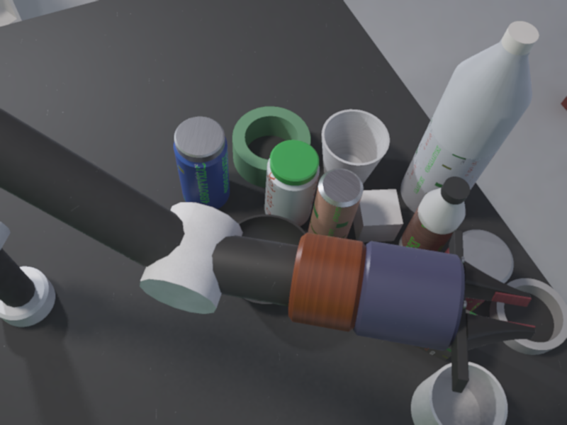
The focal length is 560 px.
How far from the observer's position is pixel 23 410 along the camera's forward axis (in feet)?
2.124

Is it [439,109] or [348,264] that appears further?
[439,109]

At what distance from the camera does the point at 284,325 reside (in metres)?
0.713

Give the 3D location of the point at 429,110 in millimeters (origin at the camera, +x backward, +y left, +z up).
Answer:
(-2082, -540, 377)

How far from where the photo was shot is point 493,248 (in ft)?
2.161

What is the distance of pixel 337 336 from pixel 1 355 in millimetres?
410

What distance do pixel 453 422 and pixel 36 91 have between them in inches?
29.65

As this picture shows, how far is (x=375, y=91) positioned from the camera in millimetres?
904

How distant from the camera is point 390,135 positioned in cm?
86.3

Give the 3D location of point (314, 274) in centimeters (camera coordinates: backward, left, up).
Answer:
(-33.8, -1.9, -3.7)

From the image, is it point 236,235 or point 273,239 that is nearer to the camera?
point 236,235

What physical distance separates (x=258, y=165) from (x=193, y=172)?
0.364 ft

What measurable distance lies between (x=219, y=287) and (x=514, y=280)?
0.511 m

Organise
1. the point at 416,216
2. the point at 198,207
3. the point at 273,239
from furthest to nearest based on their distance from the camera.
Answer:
the point at 273,239 → the point at 416,216 → the point at 198,207

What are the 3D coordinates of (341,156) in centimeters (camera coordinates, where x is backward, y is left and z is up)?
(-83.5, -8.6, 8.4)

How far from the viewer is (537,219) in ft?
6.198

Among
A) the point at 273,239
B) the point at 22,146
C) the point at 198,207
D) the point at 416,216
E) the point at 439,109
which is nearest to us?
the point at 22,146

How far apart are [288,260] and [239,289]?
0.118 feet

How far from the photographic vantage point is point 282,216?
0.741m

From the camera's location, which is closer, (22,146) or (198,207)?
(22,146)

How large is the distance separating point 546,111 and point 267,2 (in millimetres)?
1523

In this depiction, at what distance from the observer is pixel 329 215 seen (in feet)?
2.208

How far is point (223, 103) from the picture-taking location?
2.867 ft
